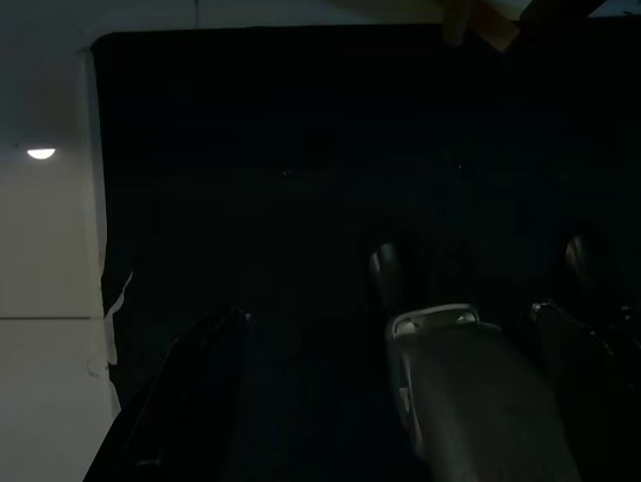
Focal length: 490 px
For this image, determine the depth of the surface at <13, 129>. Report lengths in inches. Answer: around 25.7 in
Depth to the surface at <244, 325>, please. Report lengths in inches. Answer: around 4.3 in
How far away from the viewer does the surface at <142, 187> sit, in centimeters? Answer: around 64.5 cm
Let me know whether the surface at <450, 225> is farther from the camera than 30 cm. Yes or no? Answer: yes
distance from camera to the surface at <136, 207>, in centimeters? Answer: around 64.7 cm
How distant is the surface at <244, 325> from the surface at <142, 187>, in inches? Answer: around 23.0 in
